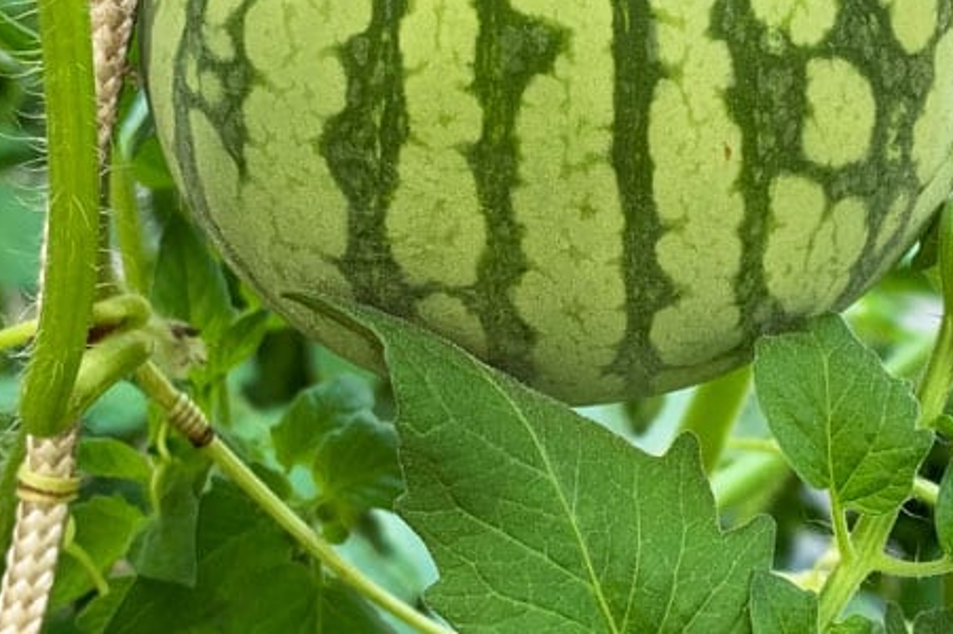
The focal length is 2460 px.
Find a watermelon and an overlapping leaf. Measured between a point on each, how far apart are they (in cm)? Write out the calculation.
Watermelon: at (558, 15), depth ~ 35.7 cm
Overlapping leaf: at (842, 415), depth ~ 35.4 cm
Difference across the image ~ 7.0 cm
Depth difference = 35.7 - 35.4 = 0.3 cm
Distance = sqrt(difference across the image**2 + depth difference**2) = sqrt(7.0**2 + 0.3**2) = 7.0 cm
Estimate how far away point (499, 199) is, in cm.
36.1
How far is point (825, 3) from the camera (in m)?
0.367
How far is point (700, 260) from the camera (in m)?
0.366
